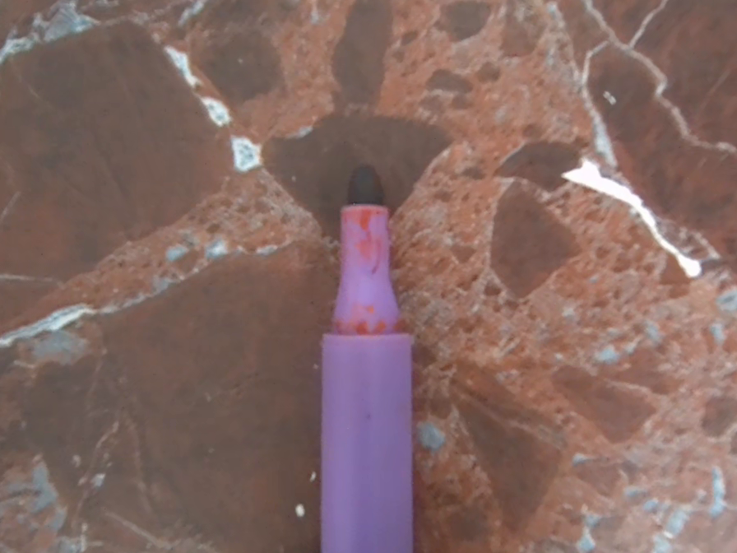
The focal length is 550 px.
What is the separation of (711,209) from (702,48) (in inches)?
1.01

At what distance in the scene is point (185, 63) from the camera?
0.351 feet

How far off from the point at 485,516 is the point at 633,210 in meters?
0.056

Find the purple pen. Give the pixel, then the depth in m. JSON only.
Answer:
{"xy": [368, 453], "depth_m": 0.083}

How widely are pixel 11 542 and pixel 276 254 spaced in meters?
0.074

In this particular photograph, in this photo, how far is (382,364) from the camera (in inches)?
3.31

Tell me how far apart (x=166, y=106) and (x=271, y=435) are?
2.41 inches

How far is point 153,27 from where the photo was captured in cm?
10.8

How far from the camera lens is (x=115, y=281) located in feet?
0.348

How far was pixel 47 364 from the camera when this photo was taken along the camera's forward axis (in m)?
0.107

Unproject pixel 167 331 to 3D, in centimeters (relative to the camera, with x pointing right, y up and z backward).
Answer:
(-3.8, -1.0, -10.4)

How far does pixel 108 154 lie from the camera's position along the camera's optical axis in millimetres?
108

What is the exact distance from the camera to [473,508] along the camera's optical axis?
9.5 centimetres

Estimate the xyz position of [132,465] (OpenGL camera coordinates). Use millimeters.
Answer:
(-45, -34, -103)

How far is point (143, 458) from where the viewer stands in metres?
0.103
